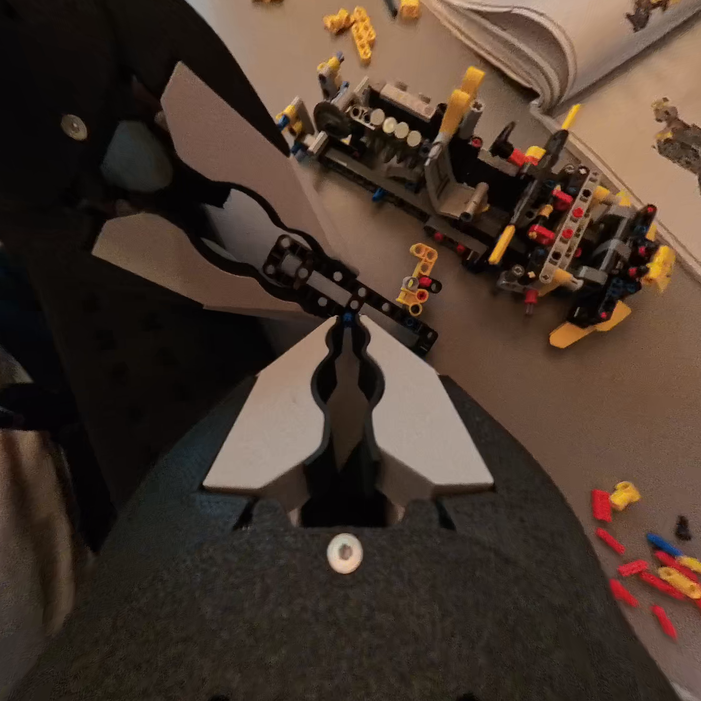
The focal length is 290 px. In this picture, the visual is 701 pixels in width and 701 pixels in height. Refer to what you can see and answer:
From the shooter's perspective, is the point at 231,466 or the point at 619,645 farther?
the point at 231,466

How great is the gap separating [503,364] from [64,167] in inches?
8.57

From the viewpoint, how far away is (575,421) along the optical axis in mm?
181

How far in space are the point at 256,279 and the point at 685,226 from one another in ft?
0.957

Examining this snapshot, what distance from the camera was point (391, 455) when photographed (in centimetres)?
7.0

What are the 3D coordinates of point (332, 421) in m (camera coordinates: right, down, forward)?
(-0.011, 0.042, 0.174)

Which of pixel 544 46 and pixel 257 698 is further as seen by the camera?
pixel 544 46

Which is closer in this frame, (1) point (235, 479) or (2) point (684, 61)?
(1) point (235, 479)

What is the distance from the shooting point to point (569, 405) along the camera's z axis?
183mm

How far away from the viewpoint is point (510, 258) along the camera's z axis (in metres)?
0.189

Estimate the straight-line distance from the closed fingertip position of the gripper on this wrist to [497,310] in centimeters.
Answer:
10.5

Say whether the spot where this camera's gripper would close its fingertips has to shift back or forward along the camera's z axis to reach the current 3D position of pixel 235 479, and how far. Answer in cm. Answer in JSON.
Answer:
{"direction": "back", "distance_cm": 8.7}

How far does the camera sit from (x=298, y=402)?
3.35 inches

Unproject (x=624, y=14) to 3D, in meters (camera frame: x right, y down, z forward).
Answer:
(0.178, -0.219, 0.192)

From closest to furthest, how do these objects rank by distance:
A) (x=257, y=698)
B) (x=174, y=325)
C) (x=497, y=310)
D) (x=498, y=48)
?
(x=257, y=698)
(x=174, y=325)
(x=497, y=310)
(x=498, y=48)

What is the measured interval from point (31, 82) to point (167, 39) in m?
0.039

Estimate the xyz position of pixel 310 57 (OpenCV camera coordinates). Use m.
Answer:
(-0.030, -0.219, 0.220)

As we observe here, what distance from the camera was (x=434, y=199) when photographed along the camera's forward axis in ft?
0.584

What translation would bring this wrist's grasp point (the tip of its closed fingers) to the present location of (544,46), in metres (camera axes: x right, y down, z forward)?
(0.132, -0.190, 0.046)

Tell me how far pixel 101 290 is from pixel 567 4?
338 millimetres

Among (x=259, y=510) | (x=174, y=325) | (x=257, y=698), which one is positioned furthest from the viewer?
(x=174, y=325)

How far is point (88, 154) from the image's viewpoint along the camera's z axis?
93 mm

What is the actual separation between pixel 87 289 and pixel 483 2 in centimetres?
33.6

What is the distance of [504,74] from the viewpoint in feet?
0.736

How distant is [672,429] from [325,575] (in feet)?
0.805

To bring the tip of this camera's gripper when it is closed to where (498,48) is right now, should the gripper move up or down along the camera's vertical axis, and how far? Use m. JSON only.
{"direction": "up", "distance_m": 0.206}

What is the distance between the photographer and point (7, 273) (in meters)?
0.231
